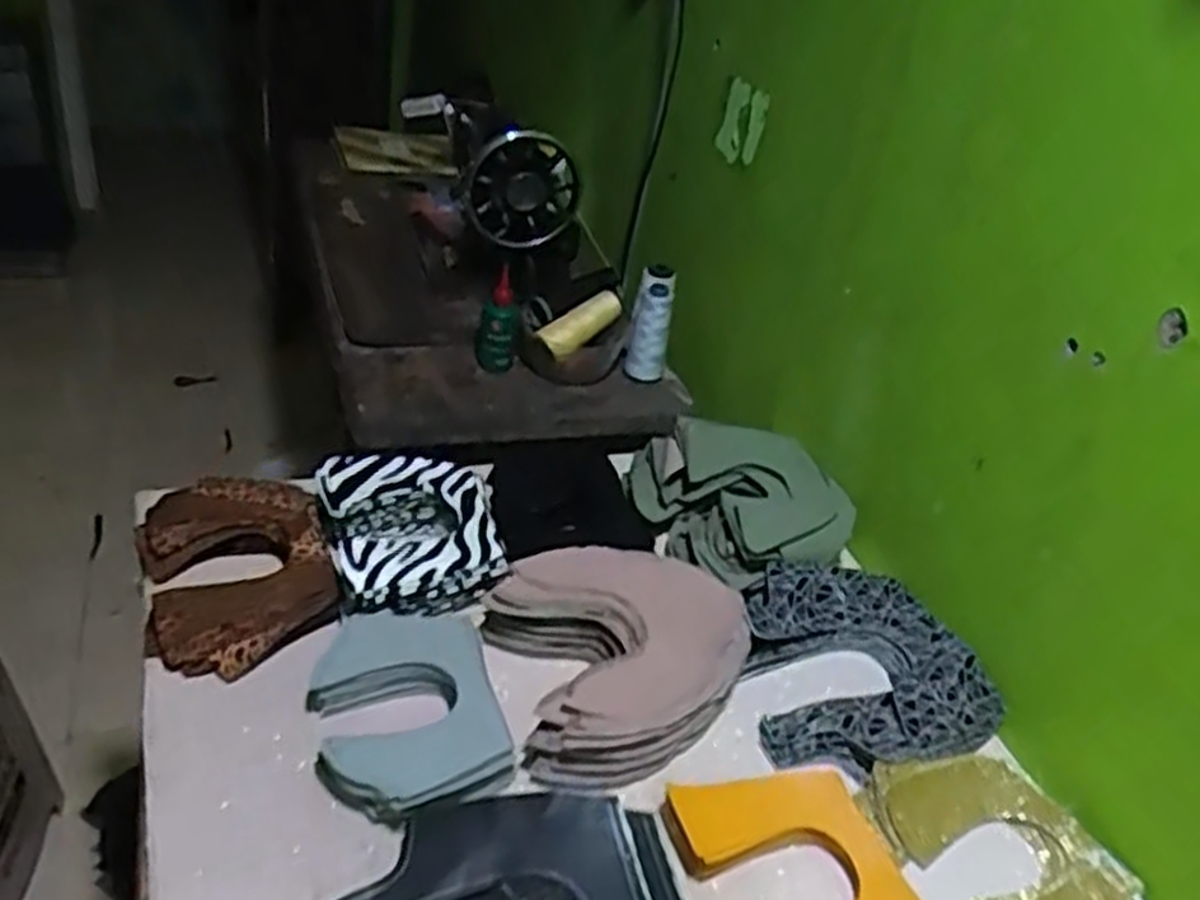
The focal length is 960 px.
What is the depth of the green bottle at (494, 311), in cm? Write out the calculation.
Edge pixels: (504, 262), (492, 373)
Actual size ≈ 12.5 cm
Apparent size = √((504 - 492)² + (373 - 262)²) = 112 px
Depth = focal length · actual size / apparent size = 960 · 12.5 / 112 = 107.1 cm
